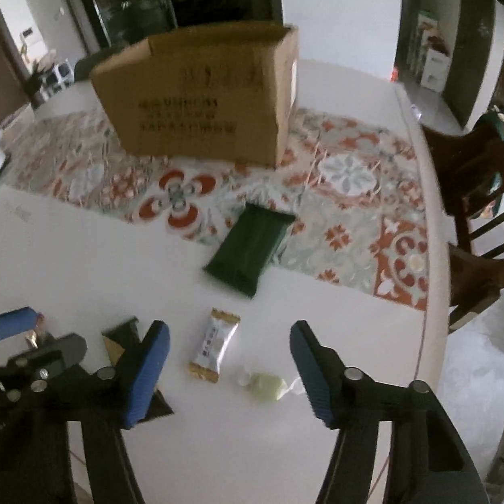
Input: What's farther from the viewpoint: the cardboard box @ (198, 98) or the pale green candy @ (268, 385)? Format: JSON
Output: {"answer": "cardboard box"}
Input: What's farther from the viewpoint: the dark green packet @ (250, 249) or the white-and-gold snack bar @ (214, 345)? Format: JSON
Output: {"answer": "dark green packet"}
Input: Distance of the pale green candy @ (268, 385) relative to the black-and-gold packet @ (122, 339) in millimeters? Format: JSON
Output: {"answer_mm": 129}
Input: What's the actual width across the dark green packet @ (250, 249) in millimeters? Format: JSON
Output: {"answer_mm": 48}
